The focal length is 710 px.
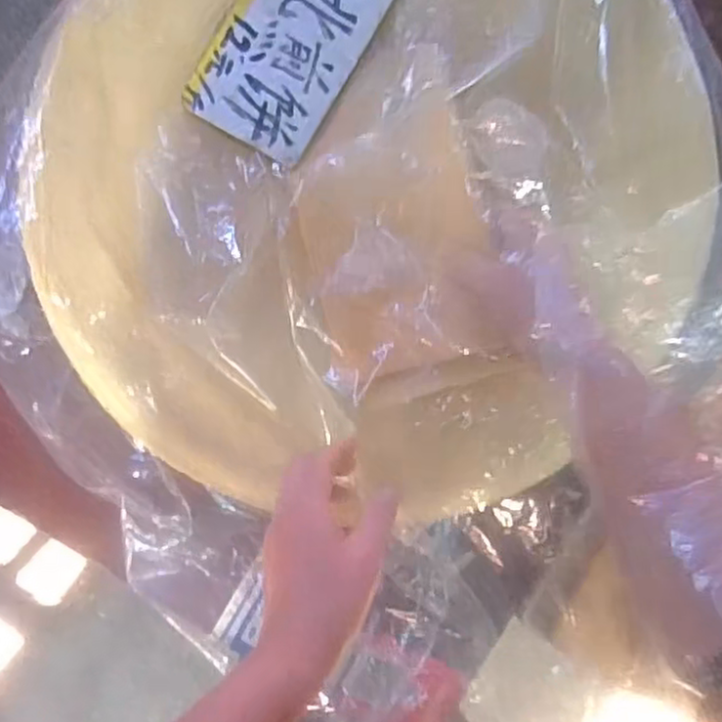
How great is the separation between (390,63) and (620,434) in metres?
0.350

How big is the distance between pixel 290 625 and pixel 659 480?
0.748 feet

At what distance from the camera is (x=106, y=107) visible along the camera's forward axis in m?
0.561

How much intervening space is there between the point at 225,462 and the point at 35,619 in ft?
3.495

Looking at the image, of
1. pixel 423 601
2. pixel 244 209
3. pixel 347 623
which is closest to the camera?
pixel 347 623

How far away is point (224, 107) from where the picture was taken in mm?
576

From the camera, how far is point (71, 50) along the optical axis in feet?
1.807

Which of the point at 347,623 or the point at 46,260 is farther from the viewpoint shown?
the point at 46,260

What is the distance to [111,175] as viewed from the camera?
1.848 feet

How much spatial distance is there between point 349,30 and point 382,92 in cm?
6.1

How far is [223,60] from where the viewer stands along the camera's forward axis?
57.9 centimetres

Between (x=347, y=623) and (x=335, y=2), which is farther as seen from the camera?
(x=335, y=2)

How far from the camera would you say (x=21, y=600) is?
1.355 meters

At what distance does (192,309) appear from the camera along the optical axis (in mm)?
553

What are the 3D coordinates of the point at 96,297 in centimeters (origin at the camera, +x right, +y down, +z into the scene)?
(-21.6, -5.2, 55.9)

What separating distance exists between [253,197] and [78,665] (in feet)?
3.977

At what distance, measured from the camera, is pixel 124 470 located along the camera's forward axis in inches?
24.42

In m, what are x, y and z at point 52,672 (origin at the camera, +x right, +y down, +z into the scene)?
(-0.627, 0.634, 1.367)

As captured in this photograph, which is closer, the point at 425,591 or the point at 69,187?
the point at 69,187

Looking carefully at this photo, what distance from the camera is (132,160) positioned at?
567 millimetres

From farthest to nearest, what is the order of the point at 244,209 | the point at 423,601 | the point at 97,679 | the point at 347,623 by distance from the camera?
the point at 97,679 > the point at 423,601 > the point at 244,209 > the point at 347,623

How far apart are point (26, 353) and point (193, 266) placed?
178 mm

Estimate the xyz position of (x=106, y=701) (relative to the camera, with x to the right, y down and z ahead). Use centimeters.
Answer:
(-51.0, 68.5, 135.9)
